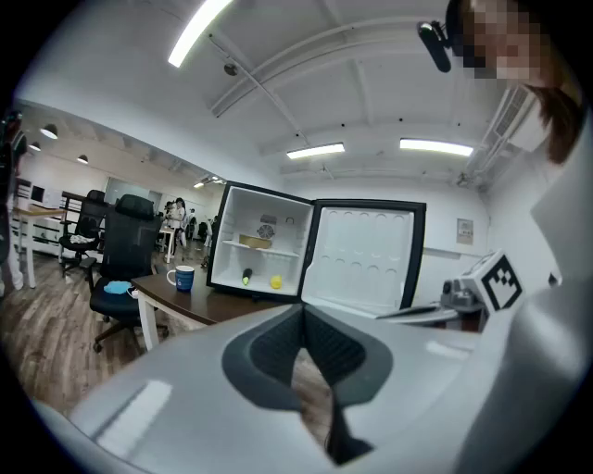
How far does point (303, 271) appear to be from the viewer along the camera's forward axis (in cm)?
57.8

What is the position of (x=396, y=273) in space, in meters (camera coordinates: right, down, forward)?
(0.319, 0.124, 0.396)

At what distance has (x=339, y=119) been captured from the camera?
2.116 meters

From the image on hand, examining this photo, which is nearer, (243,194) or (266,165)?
(243,194)

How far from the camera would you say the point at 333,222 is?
55.1cm

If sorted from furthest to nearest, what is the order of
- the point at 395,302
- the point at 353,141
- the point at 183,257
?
the point at 183,257 > the point at 353,141 > the point at 395,302

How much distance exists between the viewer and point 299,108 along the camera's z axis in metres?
2.061

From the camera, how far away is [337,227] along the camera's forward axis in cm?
53.7

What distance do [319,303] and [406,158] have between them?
11.749 feet

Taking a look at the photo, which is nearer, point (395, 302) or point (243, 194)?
point (395, 302)

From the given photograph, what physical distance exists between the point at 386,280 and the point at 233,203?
714 millimetres

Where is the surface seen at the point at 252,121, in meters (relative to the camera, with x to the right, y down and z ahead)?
(-1.040, -2.575, 2.538)

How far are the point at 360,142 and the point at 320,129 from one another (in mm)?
898

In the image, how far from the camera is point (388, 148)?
2.368 meters

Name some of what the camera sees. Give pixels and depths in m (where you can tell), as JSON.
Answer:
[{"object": "wall notice", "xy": [464, 230]}, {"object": "fridge door", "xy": [361, 255], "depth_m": 0.472}]

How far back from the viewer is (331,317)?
85 millimetres

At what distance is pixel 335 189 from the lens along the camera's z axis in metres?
3.789

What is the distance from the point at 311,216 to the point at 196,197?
5323 mm
